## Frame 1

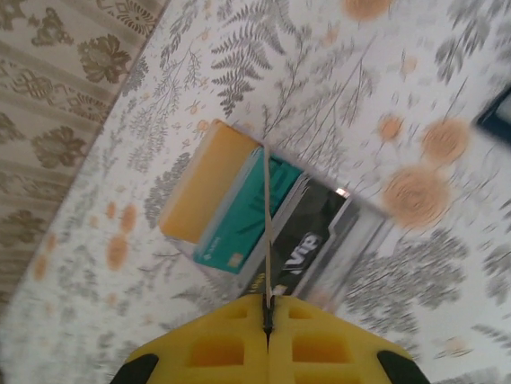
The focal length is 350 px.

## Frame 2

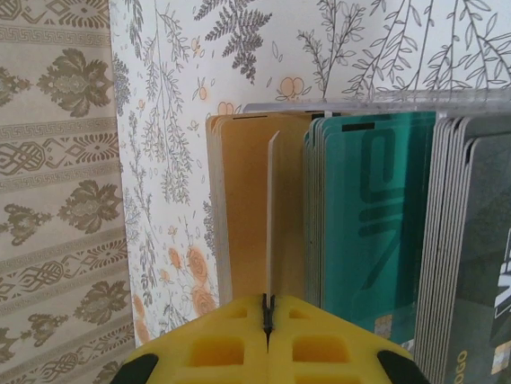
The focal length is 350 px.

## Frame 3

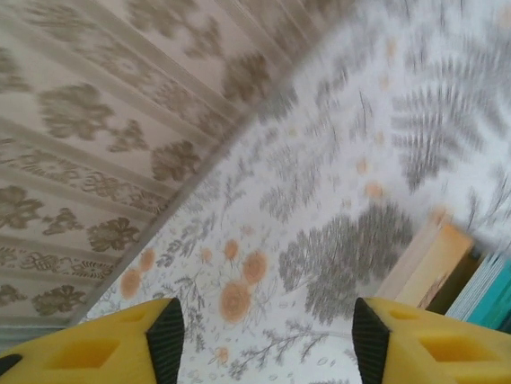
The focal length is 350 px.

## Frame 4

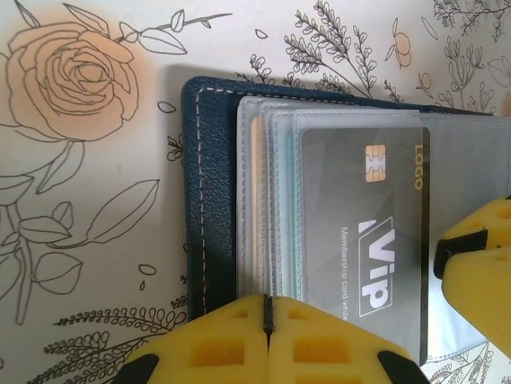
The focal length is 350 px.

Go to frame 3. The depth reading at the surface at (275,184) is 38.2 centimetres.
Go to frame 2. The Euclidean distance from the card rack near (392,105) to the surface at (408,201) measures 5.6 centimetres.
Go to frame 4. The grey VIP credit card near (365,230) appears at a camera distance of 10.6 centimetres.
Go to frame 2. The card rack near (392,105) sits 14.9 centimetres from the camera.
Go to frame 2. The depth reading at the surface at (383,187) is 10.9 centimetres.
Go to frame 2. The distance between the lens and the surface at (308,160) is 11.2 centimetres.
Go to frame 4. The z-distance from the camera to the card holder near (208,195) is 8.7 centimetres.
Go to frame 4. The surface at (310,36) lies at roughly 11.2 centimetres from the camera.
